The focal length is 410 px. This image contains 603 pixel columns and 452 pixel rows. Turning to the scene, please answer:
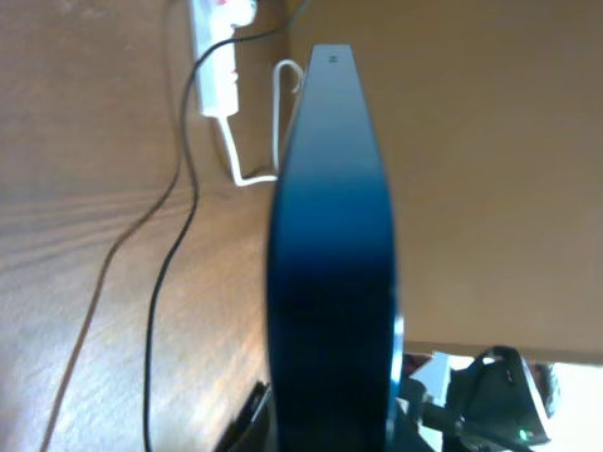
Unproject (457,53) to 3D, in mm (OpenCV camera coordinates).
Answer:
(322, -356, 815)

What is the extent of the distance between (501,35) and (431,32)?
14.1 cm

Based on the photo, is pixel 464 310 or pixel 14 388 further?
pixel 464 310

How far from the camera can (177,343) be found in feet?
1.42

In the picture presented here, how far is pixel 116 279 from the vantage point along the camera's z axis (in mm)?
342

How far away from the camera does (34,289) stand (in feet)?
0.88

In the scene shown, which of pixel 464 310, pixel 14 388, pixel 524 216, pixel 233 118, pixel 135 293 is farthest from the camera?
pixel 464 310

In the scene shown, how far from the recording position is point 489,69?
80.3cm

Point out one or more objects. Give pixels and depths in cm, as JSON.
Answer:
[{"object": "phone", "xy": [334, 251], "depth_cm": 5.2}, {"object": "socket", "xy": [220, 50], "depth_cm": 48.5}]

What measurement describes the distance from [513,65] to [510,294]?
48.2 cm

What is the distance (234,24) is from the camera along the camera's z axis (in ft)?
1.61

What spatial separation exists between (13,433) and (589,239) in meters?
0.95

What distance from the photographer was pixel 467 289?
0.88 meters

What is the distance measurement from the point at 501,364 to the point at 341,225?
0.29 m

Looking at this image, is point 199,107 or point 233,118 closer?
point 199,107

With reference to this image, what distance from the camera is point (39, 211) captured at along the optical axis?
272mm

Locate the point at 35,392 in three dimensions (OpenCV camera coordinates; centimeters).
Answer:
(-16.6, 10.4, 26.7)

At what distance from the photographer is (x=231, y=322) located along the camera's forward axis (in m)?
0.57
